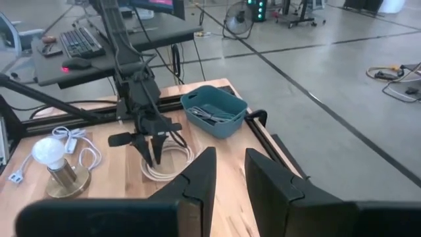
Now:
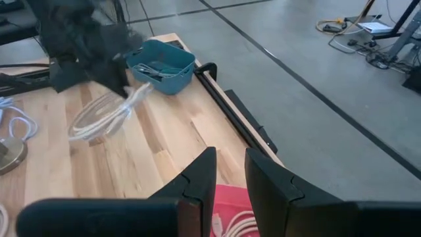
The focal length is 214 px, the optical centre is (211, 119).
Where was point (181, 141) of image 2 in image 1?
[229, 188]
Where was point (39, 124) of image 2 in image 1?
[103, 155]
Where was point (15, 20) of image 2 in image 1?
[97, 64]
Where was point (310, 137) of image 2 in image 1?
[363, 193]
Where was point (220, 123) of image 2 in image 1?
hidden
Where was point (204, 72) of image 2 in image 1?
[254, 119]
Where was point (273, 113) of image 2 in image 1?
[319, 161]
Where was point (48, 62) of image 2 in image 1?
[116, 99]
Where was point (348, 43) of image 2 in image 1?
[407, 92]
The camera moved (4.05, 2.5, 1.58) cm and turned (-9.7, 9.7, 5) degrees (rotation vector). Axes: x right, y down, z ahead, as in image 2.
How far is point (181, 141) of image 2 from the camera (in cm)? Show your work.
In image 1: (229, 188)
Lens distortion: small
Corrected for the turn = (229, 188) rotated by (9.7, -9.7, -5) degrees = (197, 149)
Parallax in x = 197 − 181 = 16 px
Pixels from centre = 197 − 211 = -14 px
Depth = (focal length × move right − pixels from centre × move ahead) ÷ parallax = (214 × 4.05 − (-14) × 1.58) ÷ 16 = (866.7 − (-22.12)) ÷ 16 = 888.82 ÷ 16 = 55.6 cm
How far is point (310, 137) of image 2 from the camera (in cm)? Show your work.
In image 1: (363, 193)
Lens distortion: small
Corrected for the turn = (363, 193) rotated by (9.7, -9.7, -5) degrees = (313, 139)
Parallax in x = 313 − 310 = 3 px, too small to triangulate
Depth ≈ 171.5 cm
